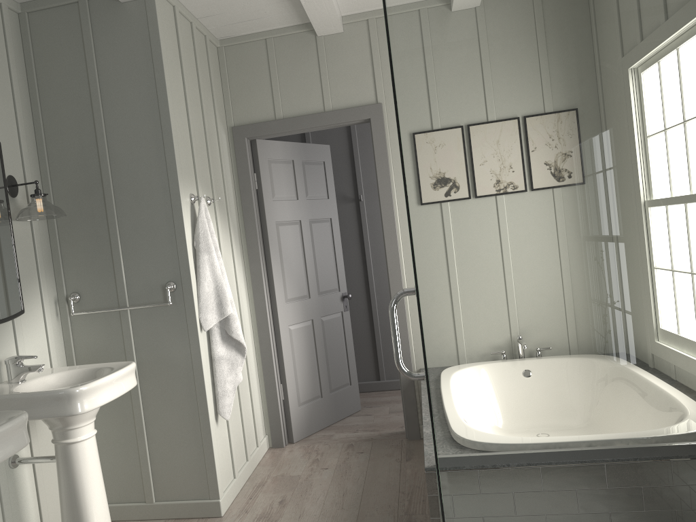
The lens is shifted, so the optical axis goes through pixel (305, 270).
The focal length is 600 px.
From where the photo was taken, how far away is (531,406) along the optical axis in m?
1.03

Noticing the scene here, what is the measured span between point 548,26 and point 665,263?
431mm

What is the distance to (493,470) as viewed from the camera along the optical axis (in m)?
1.05

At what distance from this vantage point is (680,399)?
99 centimetres

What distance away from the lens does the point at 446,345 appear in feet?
3.43

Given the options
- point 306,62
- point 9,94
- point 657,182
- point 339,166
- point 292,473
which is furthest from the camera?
point 339,166

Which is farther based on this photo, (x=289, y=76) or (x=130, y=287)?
(x=289, y=76)

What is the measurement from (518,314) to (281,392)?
3.26 m

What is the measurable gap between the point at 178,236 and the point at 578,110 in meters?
2.36

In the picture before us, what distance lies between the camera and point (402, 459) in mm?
3613

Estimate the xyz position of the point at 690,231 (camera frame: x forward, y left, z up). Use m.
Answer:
(0.97, -0.62, 0.06)

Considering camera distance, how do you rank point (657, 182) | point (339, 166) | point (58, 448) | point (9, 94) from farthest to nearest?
point (339, 166) > point (9, 94) > point (58, 448) > point (657, 182)

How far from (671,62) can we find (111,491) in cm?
319

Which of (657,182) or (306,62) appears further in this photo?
(306,62)

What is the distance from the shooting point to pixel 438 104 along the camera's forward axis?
1.02 meters

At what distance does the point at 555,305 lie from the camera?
39.8 inches

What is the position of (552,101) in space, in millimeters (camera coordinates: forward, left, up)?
(991, -407, 279)

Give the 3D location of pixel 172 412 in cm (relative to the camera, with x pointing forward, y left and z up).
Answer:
(315, 70, -74)

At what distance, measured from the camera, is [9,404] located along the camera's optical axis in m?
2.40

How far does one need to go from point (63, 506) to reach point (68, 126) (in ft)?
6.15

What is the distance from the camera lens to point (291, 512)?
3072mm

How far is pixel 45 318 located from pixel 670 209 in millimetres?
2866

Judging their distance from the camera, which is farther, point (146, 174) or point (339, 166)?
point (339, 166)
